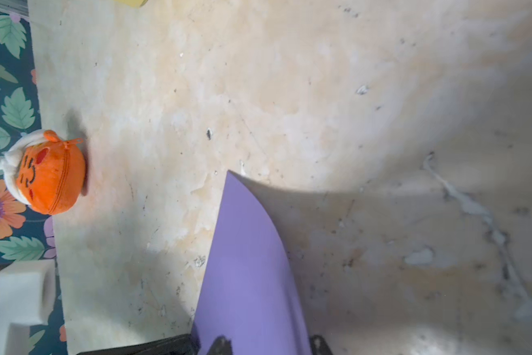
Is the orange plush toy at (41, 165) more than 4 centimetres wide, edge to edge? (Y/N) Y.
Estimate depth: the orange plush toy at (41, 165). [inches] About 12.3 inches.
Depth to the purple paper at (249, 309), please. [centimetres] About 16.9 centimetres.
